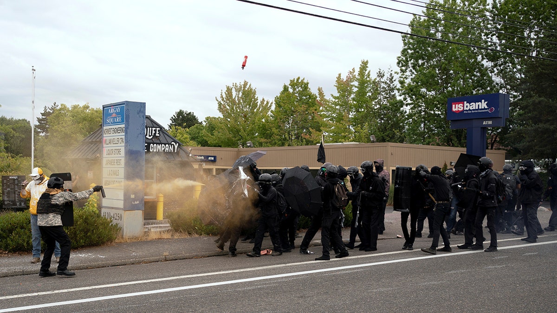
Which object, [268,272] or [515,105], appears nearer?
[268,272]

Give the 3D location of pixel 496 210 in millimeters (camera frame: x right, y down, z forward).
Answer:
(6482, 1602, 14742)

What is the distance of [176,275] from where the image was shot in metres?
8.41

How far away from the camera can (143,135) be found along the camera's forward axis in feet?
42.1

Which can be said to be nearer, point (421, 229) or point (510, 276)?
point (510, 276)

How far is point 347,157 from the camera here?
113 ft

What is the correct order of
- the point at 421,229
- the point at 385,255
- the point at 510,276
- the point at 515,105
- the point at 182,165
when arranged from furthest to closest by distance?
the point at 515,105 > the point at 182,165 > the point at 421,229 > the point at 385,255 > the point at 510,276

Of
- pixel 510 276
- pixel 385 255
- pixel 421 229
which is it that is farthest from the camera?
pixel 421 229

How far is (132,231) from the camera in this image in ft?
40.5

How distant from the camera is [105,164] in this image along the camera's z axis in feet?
43.0

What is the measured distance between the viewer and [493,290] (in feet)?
23.8

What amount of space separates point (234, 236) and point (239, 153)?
36.8 meters

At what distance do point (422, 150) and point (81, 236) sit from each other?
89.1 ft

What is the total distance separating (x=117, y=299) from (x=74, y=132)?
5516 cm

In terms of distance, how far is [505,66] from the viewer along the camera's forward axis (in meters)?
48.3

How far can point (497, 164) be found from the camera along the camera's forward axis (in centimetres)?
3988

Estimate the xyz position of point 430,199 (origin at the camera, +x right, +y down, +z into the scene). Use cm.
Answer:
(351, 98, 1141)

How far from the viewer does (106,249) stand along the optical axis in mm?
10711

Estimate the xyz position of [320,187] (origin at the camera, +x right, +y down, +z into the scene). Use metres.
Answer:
(0.87, 0.63, 10.17)

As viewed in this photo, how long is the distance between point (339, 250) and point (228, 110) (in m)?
42.0

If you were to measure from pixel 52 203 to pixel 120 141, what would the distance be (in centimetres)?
455

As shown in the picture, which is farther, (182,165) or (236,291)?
(182,165)

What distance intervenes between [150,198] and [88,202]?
19.1ft
